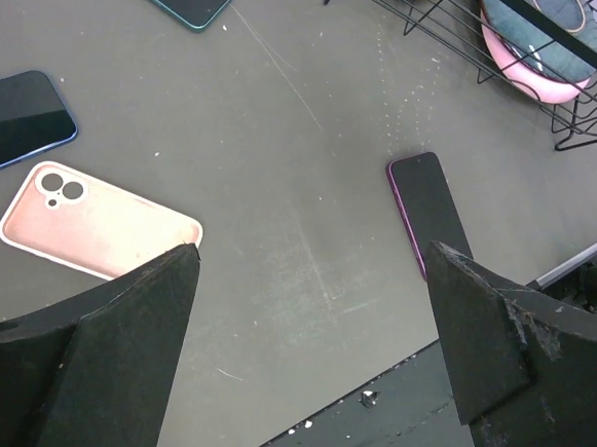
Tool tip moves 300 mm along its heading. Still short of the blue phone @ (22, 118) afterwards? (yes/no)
No

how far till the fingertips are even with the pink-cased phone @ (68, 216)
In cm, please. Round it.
Around 13 cm to go.

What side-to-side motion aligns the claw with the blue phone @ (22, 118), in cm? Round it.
Close to 25 cm to the left.

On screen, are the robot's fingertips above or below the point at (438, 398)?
In the image, the robot's fingertips are above the point at (438, 398).

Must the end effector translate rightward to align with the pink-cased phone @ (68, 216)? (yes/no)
No

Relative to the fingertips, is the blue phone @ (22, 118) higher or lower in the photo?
The blue phone @ (22, 118) is higher in the photo.

